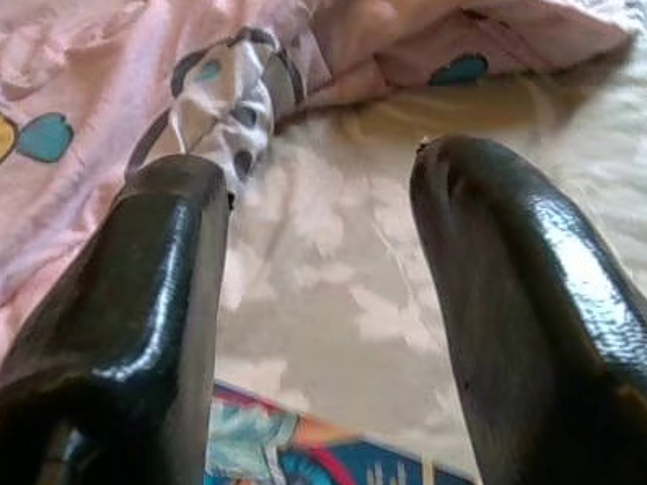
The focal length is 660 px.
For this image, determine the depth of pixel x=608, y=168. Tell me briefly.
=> Close to 0.47 meters.
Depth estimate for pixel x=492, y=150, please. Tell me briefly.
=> About 0.08 meters.
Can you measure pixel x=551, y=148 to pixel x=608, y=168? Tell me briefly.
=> approx 0.04 meters
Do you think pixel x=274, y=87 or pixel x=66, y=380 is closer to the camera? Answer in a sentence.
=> Pixel x=66, y=380 is the nearer one.
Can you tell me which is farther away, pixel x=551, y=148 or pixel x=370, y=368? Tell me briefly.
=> pixel x=551, y=148
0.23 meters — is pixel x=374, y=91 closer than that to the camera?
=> Nope
